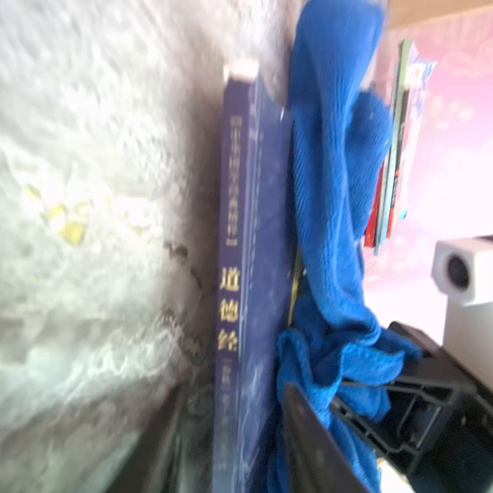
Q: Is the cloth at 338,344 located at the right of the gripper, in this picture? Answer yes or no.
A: Yes
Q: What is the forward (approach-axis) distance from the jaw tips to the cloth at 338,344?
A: It's 4.1 cm.
